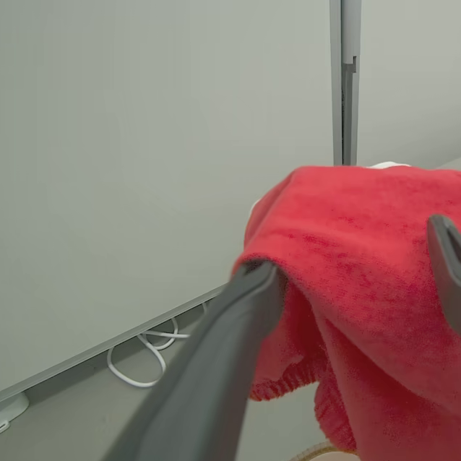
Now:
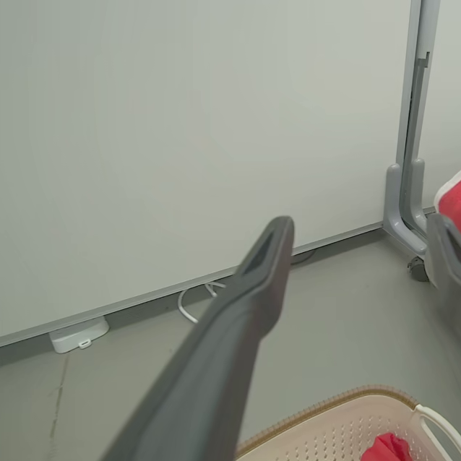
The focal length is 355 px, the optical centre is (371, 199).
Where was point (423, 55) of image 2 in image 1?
[350, 60]
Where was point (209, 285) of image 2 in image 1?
[143, 335]
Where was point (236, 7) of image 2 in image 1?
[120, 27]
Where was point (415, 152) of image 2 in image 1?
[353, 160]
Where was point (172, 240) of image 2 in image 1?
[86, 298]
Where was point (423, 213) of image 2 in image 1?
hidden
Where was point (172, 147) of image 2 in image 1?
[66, 197]
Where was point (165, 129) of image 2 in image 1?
[53, 178]
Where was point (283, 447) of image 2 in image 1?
out of view
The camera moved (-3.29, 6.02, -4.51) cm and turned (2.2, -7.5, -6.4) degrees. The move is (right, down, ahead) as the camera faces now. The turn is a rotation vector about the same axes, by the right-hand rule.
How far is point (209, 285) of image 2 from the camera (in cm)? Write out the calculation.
Match in image 1: (143, 335)
Lens distortion: too large to triangulate
Depth ≈ 81.1 cm
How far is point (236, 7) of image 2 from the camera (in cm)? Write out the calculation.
Match in image 1: (120, 27)
Lens distortion: too large to triangulate
Depth ≈ 56.5 cm
